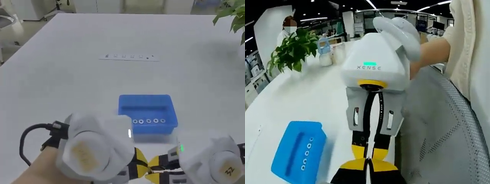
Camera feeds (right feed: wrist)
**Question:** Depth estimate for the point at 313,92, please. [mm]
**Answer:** The camera is 455 millimeters from the point at 313,92.

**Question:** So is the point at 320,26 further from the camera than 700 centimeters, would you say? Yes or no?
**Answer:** No.

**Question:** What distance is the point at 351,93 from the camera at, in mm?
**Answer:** 148 millimeters, roughly.

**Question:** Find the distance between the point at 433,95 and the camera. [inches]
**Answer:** Approximately 9 inches.

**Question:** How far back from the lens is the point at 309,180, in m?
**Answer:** It's 0.14 meters away.

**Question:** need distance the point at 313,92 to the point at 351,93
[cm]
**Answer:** The distance is about 38 centimeters.

